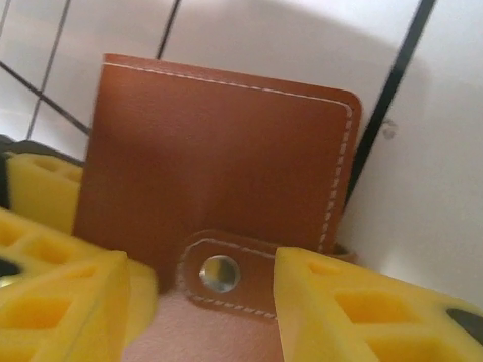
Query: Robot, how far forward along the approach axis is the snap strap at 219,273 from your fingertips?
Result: 0.3 inches
